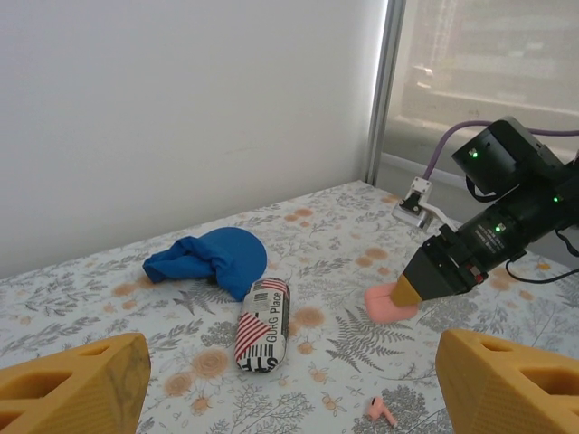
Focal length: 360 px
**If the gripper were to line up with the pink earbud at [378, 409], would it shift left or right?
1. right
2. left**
1. right

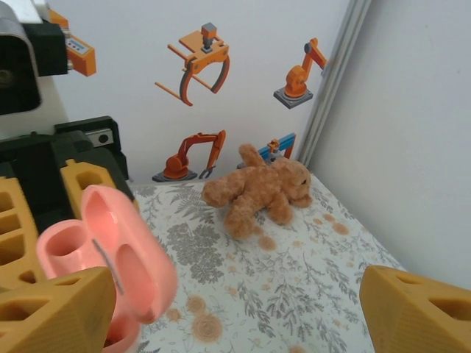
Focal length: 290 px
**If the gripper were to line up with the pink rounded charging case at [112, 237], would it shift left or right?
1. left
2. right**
1. left

